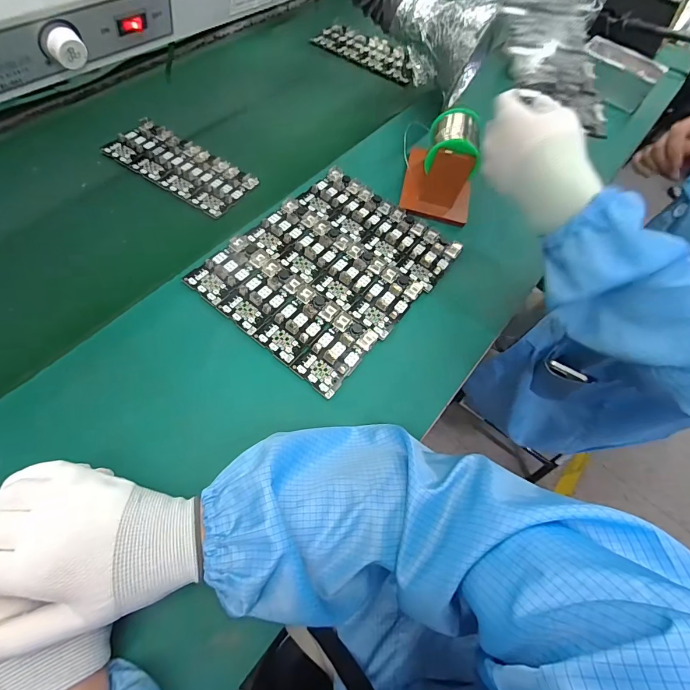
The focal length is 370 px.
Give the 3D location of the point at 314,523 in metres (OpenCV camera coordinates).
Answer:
(-0.026, 0.141, 0.293)

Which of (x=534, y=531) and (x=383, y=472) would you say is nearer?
(x=534, y=531)

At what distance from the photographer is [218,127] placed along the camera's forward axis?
0.649 metres

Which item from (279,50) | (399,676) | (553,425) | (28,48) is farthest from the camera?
(553,425)

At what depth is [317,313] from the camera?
43.9 cm

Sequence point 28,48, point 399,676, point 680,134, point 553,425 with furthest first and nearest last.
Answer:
point 553,425 → point 680,134 → point 399,676 → point 28,48

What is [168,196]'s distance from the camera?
50.0 centimetres

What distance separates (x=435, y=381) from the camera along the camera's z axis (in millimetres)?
434

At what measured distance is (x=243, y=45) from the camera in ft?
2.208

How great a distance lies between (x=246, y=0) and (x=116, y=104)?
0.910 ft

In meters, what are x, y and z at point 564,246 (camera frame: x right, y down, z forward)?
(0.193, -0.088, 0.337)

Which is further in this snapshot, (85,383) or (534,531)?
(85,383)

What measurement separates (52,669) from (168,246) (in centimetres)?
41.7

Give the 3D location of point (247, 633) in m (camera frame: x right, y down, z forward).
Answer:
(-0.080, 0.233, 0.297)

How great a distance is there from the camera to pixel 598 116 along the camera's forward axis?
40.5cm

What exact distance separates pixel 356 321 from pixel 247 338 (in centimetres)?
13.0

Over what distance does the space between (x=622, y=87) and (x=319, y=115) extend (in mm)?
555

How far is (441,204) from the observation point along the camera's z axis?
539mm

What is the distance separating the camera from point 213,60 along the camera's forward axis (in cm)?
64.0

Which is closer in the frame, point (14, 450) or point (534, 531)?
point (534, 531)

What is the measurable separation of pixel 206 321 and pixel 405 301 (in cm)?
24.3

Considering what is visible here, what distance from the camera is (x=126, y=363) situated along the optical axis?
0.379 metres

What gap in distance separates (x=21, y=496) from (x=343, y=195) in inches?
18.99
